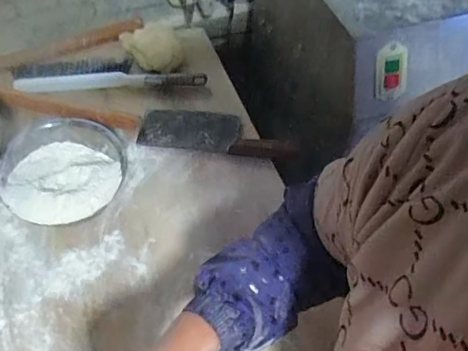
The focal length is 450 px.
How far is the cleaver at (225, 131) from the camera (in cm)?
79.3
